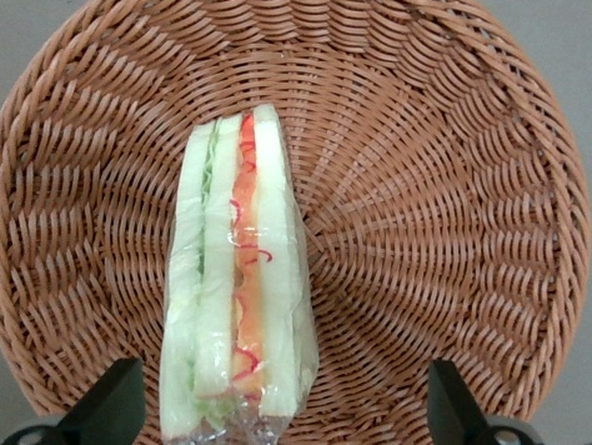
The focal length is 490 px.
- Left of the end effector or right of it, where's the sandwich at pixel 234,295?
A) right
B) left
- B)
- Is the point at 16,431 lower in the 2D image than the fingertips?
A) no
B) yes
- B)
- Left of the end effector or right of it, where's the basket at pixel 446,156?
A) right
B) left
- A)
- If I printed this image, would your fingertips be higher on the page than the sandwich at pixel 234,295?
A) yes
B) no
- B)
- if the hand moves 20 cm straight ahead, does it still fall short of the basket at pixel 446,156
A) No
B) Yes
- A)
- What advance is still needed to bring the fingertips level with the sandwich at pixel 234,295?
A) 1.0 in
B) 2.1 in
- A)
